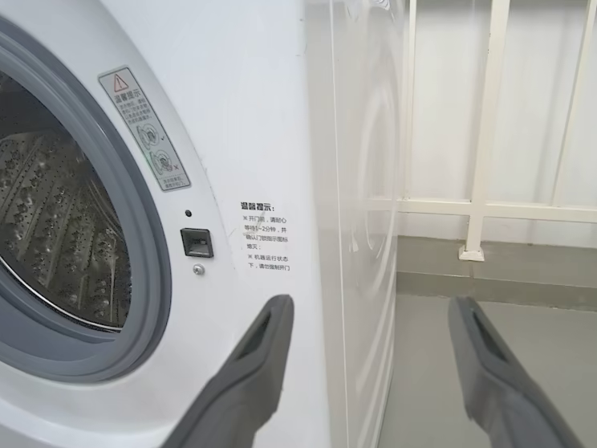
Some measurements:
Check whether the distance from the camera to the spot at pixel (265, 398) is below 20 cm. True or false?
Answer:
true
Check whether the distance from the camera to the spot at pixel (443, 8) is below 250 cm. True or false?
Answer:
true
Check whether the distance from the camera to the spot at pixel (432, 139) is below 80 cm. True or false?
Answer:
false
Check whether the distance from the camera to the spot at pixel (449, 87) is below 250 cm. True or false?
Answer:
true
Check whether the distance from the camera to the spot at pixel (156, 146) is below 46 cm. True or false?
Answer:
true
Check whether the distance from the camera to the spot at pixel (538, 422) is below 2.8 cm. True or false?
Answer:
false
